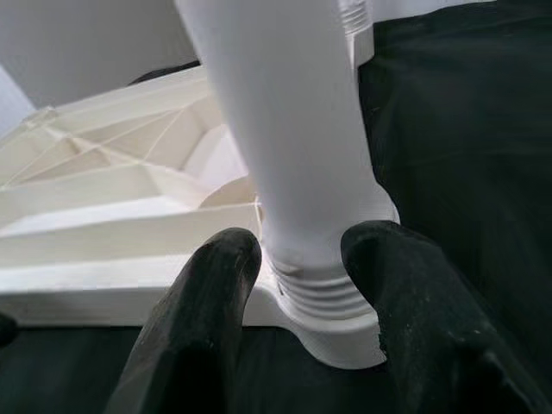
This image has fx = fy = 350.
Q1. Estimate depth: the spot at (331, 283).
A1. I'd estimate 11.3 centimetres.

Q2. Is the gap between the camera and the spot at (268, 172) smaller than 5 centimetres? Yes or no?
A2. No

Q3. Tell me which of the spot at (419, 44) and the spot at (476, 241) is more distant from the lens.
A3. The spot at (419, 44), it's more distant.

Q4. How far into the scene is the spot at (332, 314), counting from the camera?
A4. Depth: 12.2 centimetres.

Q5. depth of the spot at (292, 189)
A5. Estimated at 10.1 centimetres.

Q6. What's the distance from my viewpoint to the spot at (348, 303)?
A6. Estimated at 11.7 centimetres.

